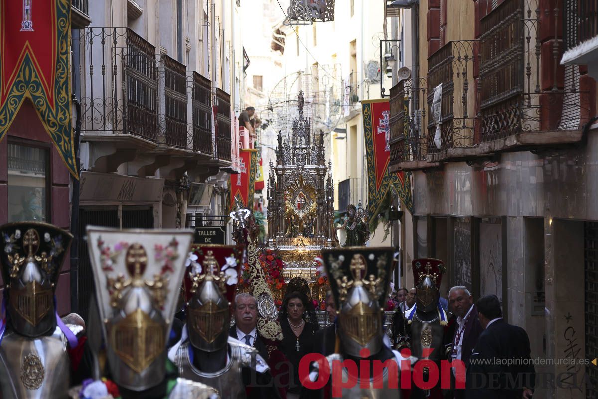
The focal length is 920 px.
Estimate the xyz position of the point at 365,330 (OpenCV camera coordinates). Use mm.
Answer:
(380, 756, 5312)

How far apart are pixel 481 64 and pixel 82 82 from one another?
5.60 m

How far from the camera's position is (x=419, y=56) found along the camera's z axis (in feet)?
57.8

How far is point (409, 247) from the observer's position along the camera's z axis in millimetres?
19234

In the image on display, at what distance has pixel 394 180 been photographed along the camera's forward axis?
18453mm

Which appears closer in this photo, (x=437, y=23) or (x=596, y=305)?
(x=596, y=305)

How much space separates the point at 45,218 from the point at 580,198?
18.5 ft

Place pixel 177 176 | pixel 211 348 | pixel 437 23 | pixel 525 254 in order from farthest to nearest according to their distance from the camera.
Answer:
pixel 177 176 > pixel 437 23 > pixel 525 254 > pixel 211 348

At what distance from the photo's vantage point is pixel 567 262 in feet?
28.7

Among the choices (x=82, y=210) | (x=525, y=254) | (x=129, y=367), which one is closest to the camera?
(x=129, y=367)

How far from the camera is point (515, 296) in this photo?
10.2m

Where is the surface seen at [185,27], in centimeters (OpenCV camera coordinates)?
(-252, -379, 2039)

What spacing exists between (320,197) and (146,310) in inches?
493

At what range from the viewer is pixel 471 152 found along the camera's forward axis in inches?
407

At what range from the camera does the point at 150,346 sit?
14.1ft

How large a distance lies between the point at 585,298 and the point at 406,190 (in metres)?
9.47

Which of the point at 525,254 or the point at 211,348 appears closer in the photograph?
the point at 211,348

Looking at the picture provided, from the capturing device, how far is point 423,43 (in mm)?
16984

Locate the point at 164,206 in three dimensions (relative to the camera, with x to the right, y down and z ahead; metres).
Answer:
(-2.94, 0.15, 20.17)

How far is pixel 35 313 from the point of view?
5863mm

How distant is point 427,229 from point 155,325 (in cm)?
1230

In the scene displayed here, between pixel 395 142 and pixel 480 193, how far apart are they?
396 centimetres

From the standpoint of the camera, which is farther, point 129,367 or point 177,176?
point 177,176
